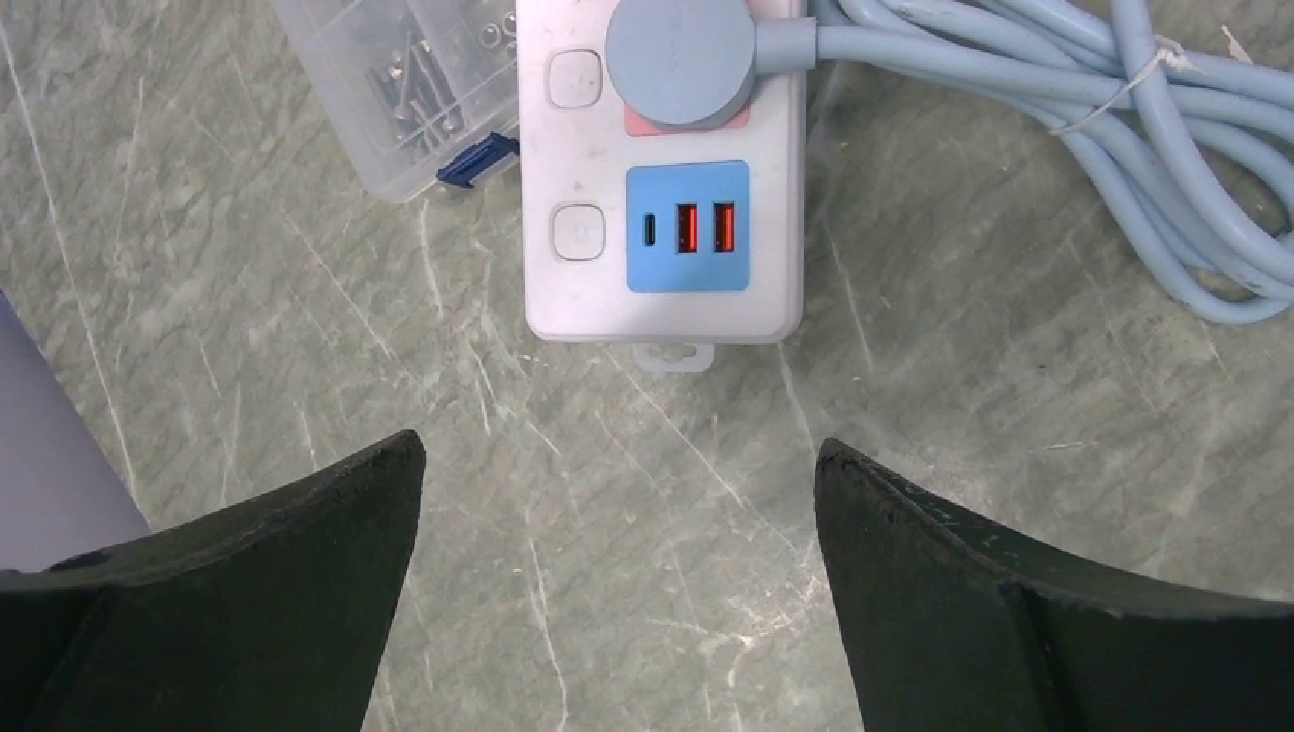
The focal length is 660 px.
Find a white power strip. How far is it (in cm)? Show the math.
Location: (663, 214)
Edges: (522, 185), (803, 185)
Span in pixels = 803 - 522 = 281 px
True span ≈ 7.8 cm
Depth = focal length × true span / span in pixels = 660 × 7.8 / 281 = 18.3 cm
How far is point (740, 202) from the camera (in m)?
0.17
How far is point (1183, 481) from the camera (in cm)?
21.7
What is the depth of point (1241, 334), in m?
0.21
